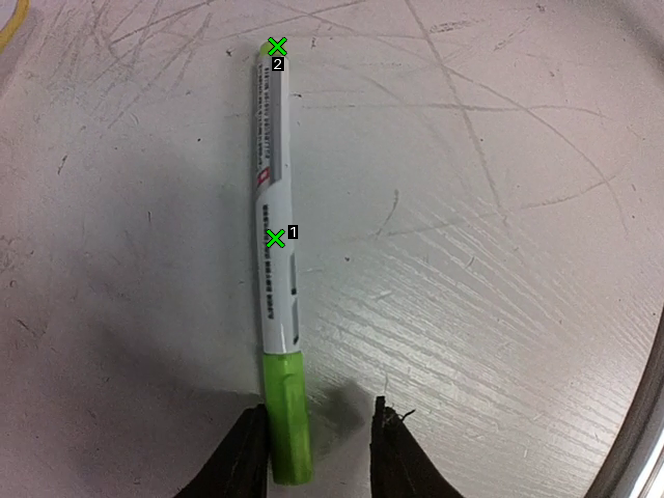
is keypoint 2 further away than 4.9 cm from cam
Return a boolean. true
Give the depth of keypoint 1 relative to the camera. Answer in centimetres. 10.4
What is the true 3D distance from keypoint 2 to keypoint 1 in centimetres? 7.2
